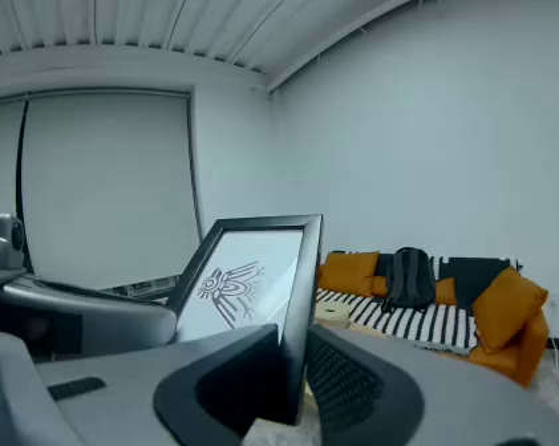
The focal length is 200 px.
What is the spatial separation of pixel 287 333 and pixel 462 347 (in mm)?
1110

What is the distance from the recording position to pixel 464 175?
3.390ft

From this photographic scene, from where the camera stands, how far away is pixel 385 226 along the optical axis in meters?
1.529

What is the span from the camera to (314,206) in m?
2.129

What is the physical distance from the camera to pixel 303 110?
7.021 ft

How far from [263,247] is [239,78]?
105.05 inches

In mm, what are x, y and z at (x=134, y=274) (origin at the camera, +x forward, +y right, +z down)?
(1666, -1396, 479)

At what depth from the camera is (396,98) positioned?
1.336 m

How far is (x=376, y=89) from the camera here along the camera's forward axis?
4.761 feet

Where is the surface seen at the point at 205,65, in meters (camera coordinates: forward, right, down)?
(1.849, -0.848, -1.756)

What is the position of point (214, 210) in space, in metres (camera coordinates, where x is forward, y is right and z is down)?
(2.028, -0.676, -0.133)

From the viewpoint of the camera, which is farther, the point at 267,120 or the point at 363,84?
the point at 267,120

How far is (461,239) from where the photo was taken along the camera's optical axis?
1.071 m

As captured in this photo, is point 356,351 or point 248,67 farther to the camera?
point 248,67

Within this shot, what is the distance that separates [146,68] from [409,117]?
2.448 m

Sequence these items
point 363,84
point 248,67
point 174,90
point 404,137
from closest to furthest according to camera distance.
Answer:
point 404,137 → point 363,84 → point 174,90 → point 248,67

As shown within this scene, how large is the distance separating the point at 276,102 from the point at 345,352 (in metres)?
2.908

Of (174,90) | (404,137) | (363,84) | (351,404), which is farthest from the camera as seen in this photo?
(174,90)

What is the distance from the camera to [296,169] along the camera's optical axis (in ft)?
7.541

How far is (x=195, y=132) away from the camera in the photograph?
1.923m

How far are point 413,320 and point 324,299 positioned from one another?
0.682 meters

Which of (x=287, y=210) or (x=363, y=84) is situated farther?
(x=287, y=210)

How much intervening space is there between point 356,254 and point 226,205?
1397 millimetres
